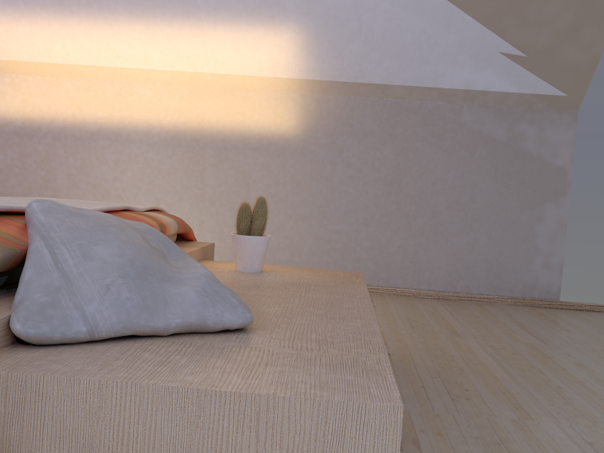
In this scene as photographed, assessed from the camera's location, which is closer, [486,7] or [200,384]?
[200,384]

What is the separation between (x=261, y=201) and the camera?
2093mm

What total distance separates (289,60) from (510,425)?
256 cm

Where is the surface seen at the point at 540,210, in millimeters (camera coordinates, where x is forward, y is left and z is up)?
(3602, -1496, 102)

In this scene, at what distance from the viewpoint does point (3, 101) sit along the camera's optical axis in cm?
379

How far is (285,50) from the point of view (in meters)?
3.46

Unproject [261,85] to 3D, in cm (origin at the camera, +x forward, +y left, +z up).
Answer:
(366, 26, 89)

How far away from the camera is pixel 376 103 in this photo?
364 cm

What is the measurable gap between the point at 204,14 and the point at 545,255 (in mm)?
2531

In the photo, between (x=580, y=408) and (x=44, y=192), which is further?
(x=44, y=192)

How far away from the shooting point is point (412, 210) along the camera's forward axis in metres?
3.65

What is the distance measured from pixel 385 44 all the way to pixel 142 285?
105 inches

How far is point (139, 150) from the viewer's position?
12.3ft

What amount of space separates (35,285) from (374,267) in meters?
2.82

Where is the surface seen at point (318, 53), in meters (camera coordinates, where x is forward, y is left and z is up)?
(3.46, -0.10, 1.03)

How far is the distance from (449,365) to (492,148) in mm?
1877

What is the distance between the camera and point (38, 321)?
0.97 metres

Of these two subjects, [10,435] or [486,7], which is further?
[486,7]

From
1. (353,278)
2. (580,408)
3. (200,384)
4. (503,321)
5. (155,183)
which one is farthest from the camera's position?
(155,183)

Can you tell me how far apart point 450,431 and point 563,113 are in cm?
270

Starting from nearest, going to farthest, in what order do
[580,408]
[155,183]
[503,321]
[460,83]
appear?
[580,408]
[503,321]
[460,83]
[155,183]

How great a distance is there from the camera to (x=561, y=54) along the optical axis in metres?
3.31

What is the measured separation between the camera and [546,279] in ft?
11.9
